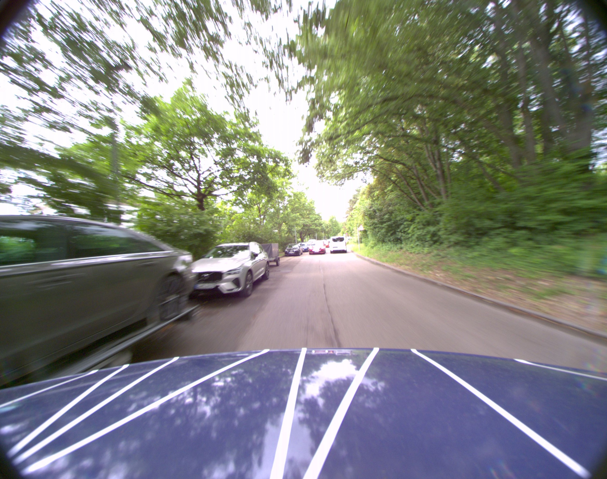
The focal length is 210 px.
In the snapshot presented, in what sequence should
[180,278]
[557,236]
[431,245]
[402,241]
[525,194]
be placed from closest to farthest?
1. [180,278]
2. [557,236]
3. [525,194]
4. [431,245]
5. [402,241]

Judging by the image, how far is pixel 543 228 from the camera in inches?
228

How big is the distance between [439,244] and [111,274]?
1308cm

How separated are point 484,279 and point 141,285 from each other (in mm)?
8182

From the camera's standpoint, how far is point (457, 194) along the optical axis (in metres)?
7.90

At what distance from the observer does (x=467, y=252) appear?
28.2ft

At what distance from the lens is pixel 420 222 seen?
1356 cm

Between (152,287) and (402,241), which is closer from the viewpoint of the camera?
(152,287)

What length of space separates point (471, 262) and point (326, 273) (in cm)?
615

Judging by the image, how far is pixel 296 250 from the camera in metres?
23.3

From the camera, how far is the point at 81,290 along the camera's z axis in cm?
197

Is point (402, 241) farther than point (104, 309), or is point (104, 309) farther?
point (402, 241)

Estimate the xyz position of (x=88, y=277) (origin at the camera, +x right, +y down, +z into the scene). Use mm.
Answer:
(-2141, 357, 2107)

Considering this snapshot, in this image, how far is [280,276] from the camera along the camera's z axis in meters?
10.7

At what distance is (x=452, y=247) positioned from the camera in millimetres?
9939

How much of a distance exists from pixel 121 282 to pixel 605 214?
9.19 metres

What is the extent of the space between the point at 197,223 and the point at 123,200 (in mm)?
3395

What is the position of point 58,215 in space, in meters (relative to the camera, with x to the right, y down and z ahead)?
(-5.49, -0.59, 4.74)

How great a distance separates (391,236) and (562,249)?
38.2 feet

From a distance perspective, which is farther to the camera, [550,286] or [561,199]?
[561,199]

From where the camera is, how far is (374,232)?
770 inches

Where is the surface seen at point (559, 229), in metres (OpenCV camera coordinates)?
(7.78, -0.39, 6.52)

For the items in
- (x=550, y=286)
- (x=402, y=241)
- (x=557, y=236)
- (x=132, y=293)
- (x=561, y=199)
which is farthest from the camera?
(x=402, y=241)
